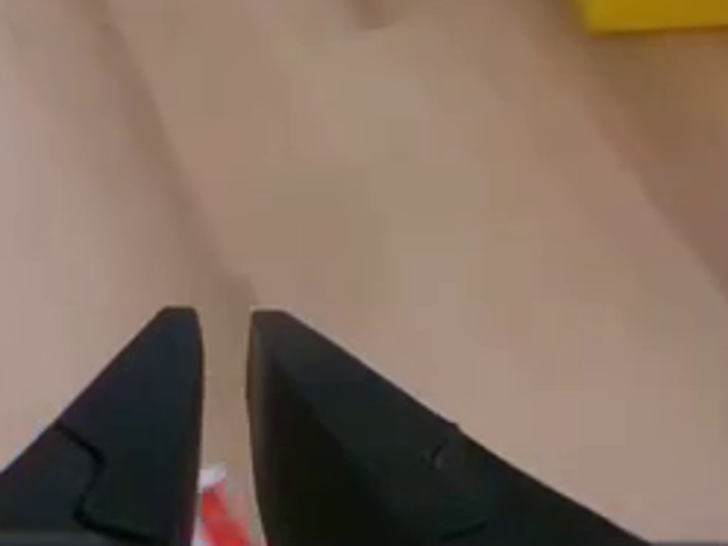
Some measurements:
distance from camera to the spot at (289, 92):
0.281 metres
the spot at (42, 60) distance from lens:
0.281 metres
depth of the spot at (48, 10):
0.292 metres
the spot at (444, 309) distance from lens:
0.250 metres
